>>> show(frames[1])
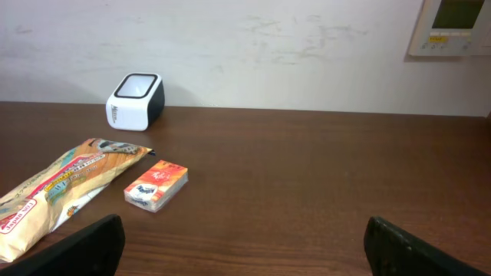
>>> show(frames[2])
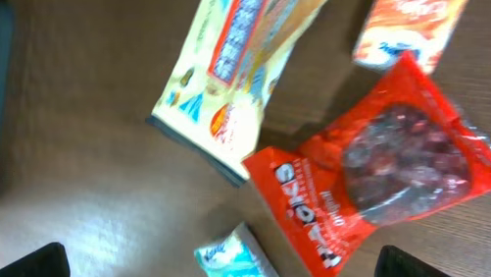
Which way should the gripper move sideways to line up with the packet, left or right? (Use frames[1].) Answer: left
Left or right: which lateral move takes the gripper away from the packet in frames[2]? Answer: left
